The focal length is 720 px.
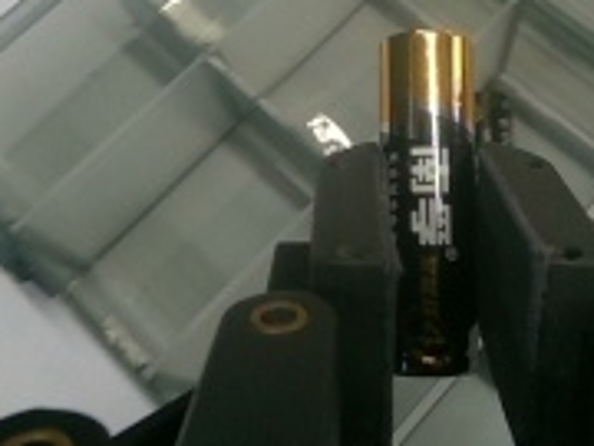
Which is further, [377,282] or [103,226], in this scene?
[103,226]

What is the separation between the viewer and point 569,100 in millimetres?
205

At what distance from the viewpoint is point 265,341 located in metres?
0.069

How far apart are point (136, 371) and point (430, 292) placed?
12.9 centimetres

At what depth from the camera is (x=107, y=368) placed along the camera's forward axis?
207mm

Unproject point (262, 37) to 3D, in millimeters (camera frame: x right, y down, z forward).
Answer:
(-9, -50, 192)

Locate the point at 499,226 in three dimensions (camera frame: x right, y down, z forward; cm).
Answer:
(2.5, 0.0, 8.7)

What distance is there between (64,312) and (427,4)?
142 mm

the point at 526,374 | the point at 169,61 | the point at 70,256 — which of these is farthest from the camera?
the point at 169,61

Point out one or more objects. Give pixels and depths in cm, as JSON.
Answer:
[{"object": "battery", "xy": [430, 176], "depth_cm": 9.5}, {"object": "open compartment box", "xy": [163, 130], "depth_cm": 19.1}]

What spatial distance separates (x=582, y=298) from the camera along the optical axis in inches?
2.83

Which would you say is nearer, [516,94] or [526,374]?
[526,374]

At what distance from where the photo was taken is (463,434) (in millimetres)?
186

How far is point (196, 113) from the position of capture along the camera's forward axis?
0.197m

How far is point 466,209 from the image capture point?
0.316 feet

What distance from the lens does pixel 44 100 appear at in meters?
0.224

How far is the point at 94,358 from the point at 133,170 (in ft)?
0.180

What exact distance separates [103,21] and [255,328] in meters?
0.172
